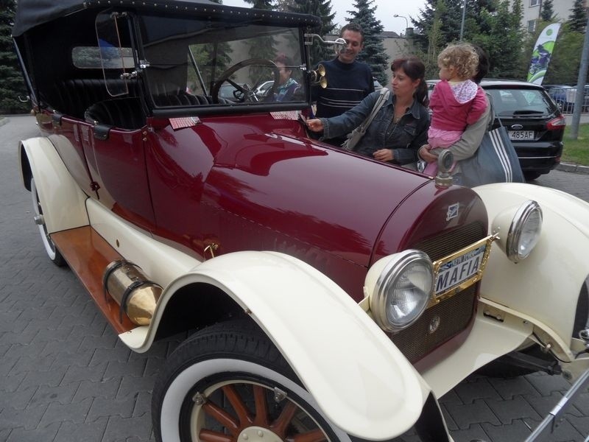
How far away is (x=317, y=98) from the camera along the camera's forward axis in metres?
3.65

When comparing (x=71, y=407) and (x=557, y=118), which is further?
(x=557, y=118)

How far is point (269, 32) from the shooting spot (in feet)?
8.46

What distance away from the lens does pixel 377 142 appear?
115 inches

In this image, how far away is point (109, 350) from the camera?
2.80 m

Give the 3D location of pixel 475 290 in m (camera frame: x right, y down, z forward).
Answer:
(0.84, 0.32, 2.08)

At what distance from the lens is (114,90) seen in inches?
91.2

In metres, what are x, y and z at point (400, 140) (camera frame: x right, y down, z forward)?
(0.68, -0.52, 2.89)

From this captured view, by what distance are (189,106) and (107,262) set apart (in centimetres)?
128

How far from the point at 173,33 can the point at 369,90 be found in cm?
195

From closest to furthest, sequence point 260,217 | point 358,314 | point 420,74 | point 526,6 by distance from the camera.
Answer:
point 358,314 < point 260,217 < point 420,74 < point 526,6

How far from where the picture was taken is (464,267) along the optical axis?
5.98 ft

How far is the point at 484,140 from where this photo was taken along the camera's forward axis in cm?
284

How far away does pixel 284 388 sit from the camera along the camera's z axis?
1.41 meters

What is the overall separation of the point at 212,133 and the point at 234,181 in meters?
0.37

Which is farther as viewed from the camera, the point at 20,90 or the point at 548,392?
the point at 20,90

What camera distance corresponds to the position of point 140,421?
222 centimetres

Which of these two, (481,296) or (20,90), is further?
(20,90)

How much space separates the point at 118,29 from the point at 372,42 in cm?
2446

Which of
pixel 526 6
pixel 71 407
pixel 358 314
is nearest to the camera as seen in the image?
pixel 358 314

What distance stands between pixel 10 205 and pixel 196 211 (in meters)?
5.21

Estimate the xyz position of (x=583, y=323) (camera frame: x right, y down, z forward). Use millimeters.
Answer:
(1453, 513, 2258)

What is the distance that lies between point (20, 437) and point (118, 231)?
49.7 inches
